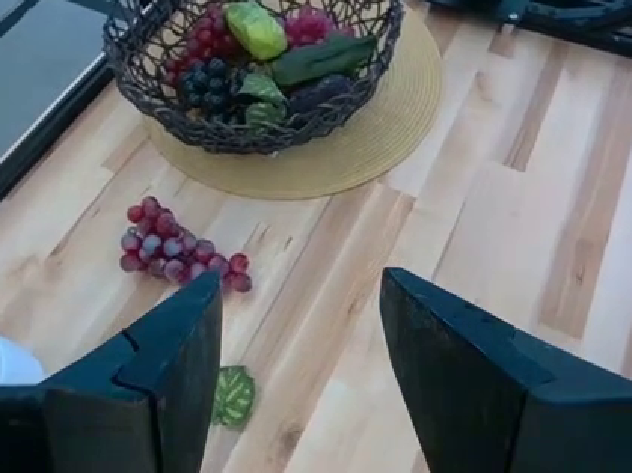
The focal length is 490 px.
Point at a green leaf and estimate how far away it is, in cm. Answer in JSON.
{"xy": [236, 392], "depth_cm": 41.1}
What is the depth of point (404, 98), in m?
0.569
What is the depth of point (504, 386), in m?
0.062
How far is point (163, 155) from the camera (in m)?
0.557
